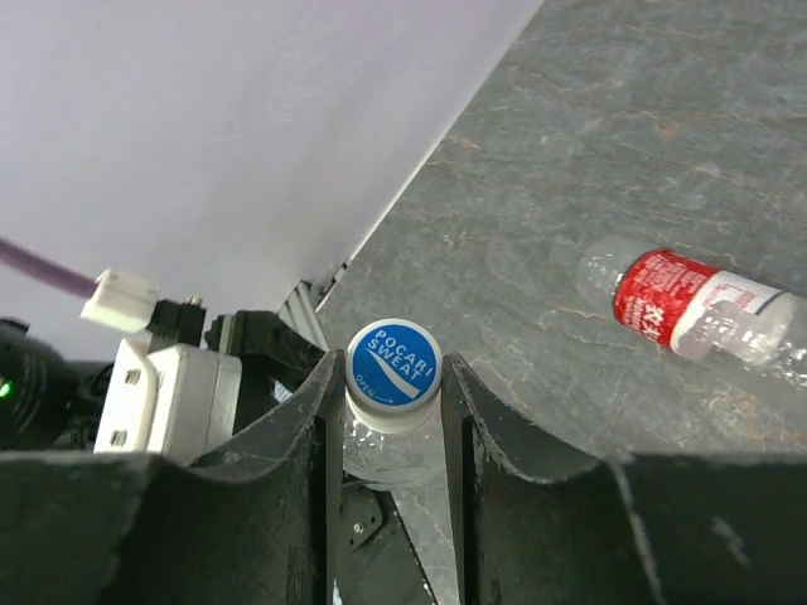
Hey, quick one: is the blue logo or the red label the smaller object in real life?

the blue logo

In the frame, is the blue logo to the right or to the left of the red label?

left

Is the blue logo farther from or closer to the camera than the red label? State which.

closer

